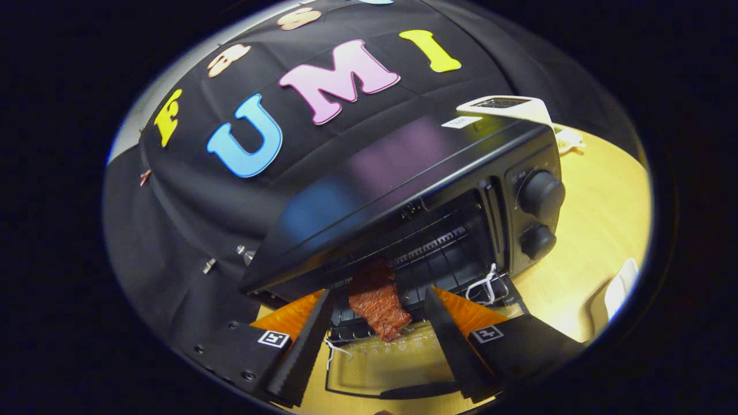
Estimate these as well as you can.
Operator: Which of these two is further from the camera: the white appliance located at x=505, y=106, the black toaster oven located at x=403, y=167? Answer in a sentence.
Robot: Of the white appliance located at x=505, y=106 and the black toaster oven located at x=403, y=167, the one sitting further away is the white appliance.
Operator: Depth of point x=308, y=97 from the viewer? Answer in a sentence.
Robot: From where the picture was taken, point x=308, y=97 is about 0.495 metres away.
Operator: What's the z-distance of point x=377, y=270 from the camera? Answer in a sentence.
Robot: In camera coordinates, point x=377, y=270 has a depth of 0.207 metres.
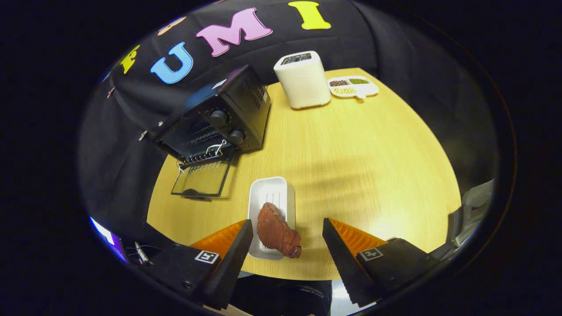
Operator: Which of these two is further from the camera: the white box-shaped appliance located at x=302, y=79, the black oven located at x=219, y=119? Answer in a sentence.
Robot: Of the white box-shaped appliance located at x=302, y=79 and the black oven located at x=219, y=119, the one sitting further away is the white box-shaped appliance.
Operator: Depth of the meat located at x=277, y=230 from the viewer? Answer in a sentence.
Robot: From where the picture was taken, the meat located at x=277, y=230 is about 0.180 metres away.
Operator: What's the z-distance of the oven door located at x=202, y=179 from the camera? Answer in a sentence.
Robot: In camera coordinates, the oven door located at x=202, y=179 has a depth of 0.389 metres.
